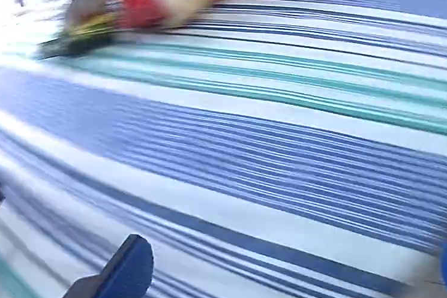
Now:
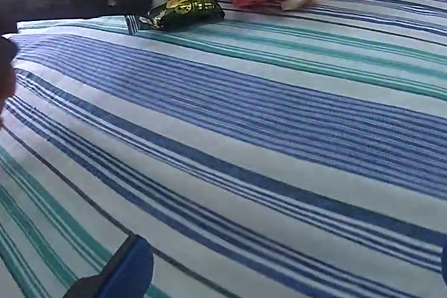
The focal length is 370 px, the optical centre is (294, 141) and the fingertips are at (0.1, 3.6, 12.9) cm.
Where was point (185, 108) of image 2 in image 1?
[64, 129]
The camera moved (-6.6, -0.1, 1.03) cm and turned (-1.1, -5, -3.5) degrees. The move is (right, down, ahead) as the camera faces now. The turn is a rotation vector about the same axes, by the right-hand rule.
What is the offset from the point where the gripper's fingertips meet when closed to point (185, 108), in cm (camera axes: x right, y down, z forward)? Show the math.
Match in image 1: (64, 129)
Lens distortion: too large to triangulate
Depth ≈ 21.8 cm
Right of the camera ≈ -6.7 cm
Down from the camera ≈ -2.0 cm
Offset = (right, down, depth) - fingertips = (-6.7, -2.0, 21.8) - (0.1, 3.6, 12.9) = (-6.8, -5.6, 8.9) cm
Is that point where the fingertips would close? no
